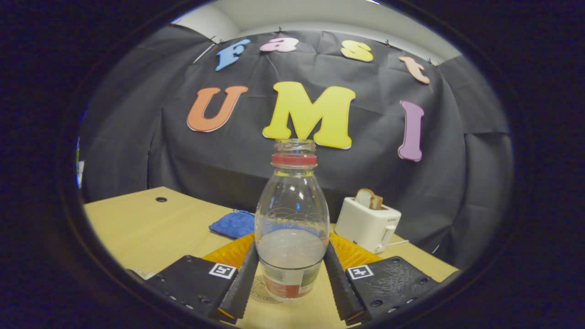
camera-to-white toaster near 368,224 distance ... 14.1 inches
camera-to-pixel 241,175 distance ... 23.6 inches
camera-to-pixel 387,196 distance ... 22.5 inches
